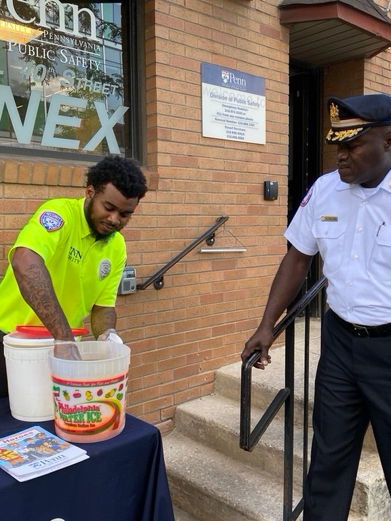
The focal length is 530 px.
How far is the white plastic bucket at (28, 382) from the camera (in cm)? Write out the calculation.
Opposite edges: (26, 334), (26, 421)
True size ≈ 33.1 cm
Size in the image = 421 − 334 = 87 px
Depth = focal length × true size / size in the image = 530 × 33.1 / 87 = 201.6 cm
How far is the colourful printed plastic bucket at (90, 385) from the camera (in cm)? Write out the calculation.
Opposite edges: (89, 340), (89, 443)
True size ≈ 35.7 cm
Size in the image = 443 − 340 = 103 px
Depth = focal length × true size / size in the image = 530 × 35.7 / 103 = 183.7 cm
